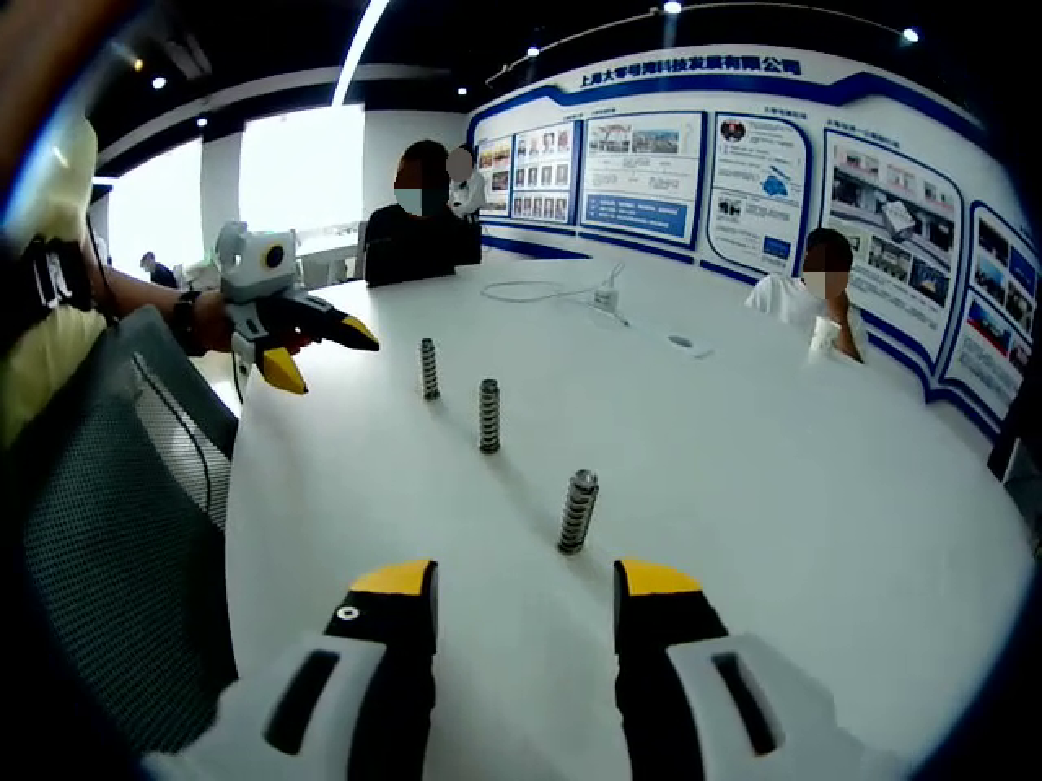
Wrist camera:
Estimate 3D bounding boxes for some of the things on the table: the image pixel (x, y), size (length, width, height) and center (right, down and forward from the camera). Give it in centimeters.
1. metal spring: [583, 488]; [1.2, 1.2, 5.8]; [2.9, 6.9, 17.1] cm

